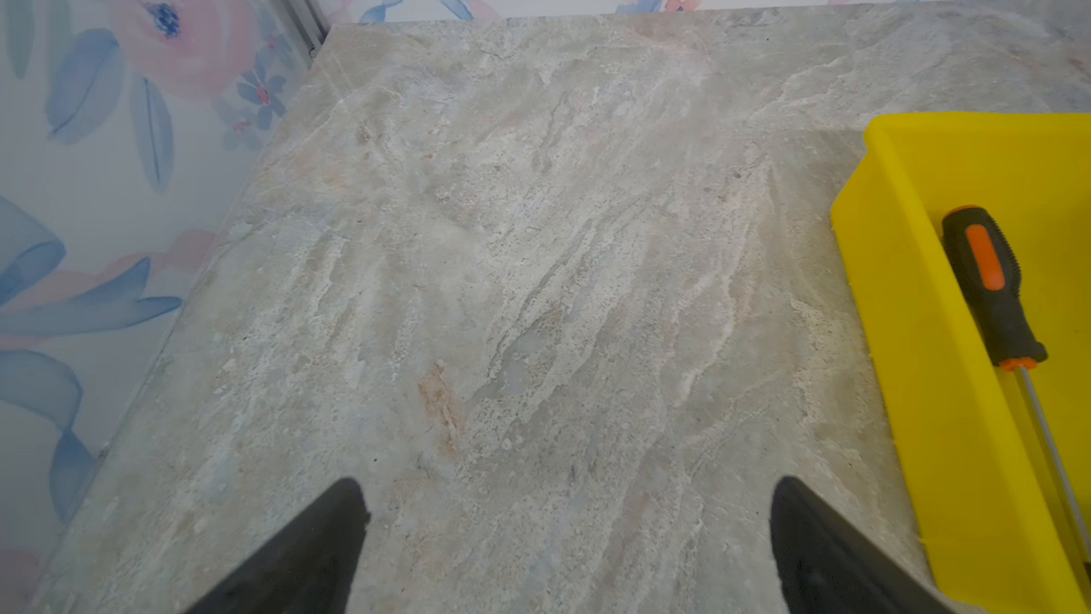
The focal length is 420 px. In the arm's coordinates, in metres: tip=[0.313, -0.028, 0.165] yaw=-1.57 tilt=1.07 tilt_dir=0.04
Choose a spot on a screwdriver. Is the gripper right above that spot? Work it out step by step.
Screwdriver: at (992, 290)
Where the gripper would land: (584, 537)
Gap right in the picture ≈ 0.244 m
Gap up in the picture ≈ 0.110 m
Picture right, in the arm's axes = (cos(yaw), sin(yaw)) = (cos(-1.57), sin(-1.57)) = (0.001, -1.000)
Picture up, in the arm's axes = (-sin(yaw), cos(yaw)) = (1.000, 0.001)
Move = gap right * picture right + gap up * picture up = 0.244 * (0.001, -1.000) + 0.110 * (1.000, 0.001) = (0.110, -0.244) m
New position = tip + move = (0.313, -0.028) + (0.110, -0.244) = (0.423, -0.272) m
Length of the move = sqrt(0.110^2 + (-0.244)^2) = 0.268 m
Lined up (within 0.02 m)? 0.268 >= 0.02, so no
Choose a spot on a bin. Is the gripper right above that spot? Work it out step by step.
Bin: at (888, 296)
Where the gripper would land: (584, 537)
Gap right in the picture ≈ 0.176 m
Gap up in the picture ≈ 0.103 m
Picture right, in the arm's axes = (cos(yaw), sin(yaw)) = (cos(-1.57), sin(-1.57)) = (0.001, -1.000)
Picture up, in the arm's axes = (-sin(yaw), cos(yaw)) = (1.000, 0.001)
Move = gap right * picture right + gap up * picture up = 0.176 * (0.001, -1.000) + 0.103 * (1.000, 0.001) = (0.103, -0.176) m
New position = tip + move = (0.313, -0.028) + (0.103, -0.176) = (0.416, -0.204) m
Length of the move = sqrt(0.103^2 + (-0.176)^2) = 0.204 m
Lined up (within 0.02 m)? 0.204 >= 0.02, so no
